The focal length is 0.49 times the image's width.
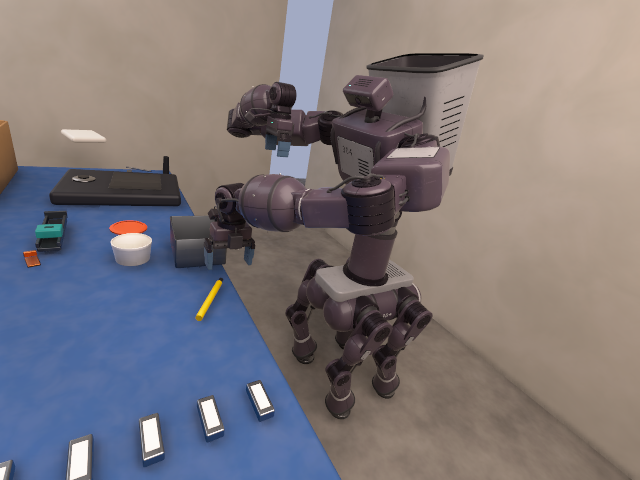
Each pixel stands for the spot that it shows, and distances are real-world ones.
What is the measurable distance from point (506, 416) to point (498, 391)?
155 millimetres

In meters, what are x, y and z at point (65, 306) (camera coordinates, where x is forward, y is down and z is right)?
(0.704, 0.145, -0.554)

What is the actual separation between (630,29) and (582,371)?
1.461m

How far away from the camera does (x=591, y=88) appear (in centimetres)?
139.6

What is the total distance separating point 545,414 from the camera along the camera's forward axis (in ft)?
5.336

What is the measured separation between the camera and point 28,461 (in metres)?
0.435

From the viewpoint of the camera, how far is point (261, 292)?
2.157m

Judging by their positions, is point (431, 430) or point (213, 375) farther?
point (431, 430)

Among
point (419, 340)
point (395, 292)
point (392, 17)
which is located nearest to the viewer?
point (395, 292)

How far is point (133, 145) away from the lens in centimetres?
253.1

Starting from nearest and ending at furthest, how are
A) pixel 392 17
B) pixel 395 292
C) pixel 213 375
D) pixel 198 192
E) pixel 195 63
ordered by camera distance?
pixel 213 375 → pixel 395 292 → pixel 392 17 → pixel 195 63 → pixel 198 192

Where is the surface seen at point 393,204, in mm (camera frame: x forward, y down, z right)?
(609, -67, 138)

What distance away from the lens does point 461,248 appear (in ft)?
6.534

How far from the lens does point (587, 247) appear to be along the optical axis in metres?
1.452

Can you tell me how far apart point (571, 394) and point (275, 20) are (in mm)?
3178

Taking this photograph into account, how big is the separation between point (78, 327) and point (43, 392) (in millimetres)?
157

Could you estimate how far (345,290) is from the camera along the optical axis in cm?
123.8

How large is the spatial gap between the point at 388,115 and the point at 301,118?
1.121 feet

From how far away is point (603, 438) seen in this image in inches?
57.39

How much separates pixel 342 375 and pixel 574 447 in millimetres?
1193

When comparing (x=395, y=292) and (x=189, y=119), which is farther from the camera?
(x=189, y=119)

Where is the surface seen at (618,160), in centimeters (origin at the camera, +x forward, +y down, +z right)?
(134.0, -32.9, 123.6)

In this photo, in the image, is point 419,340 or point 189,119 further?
point 189,119
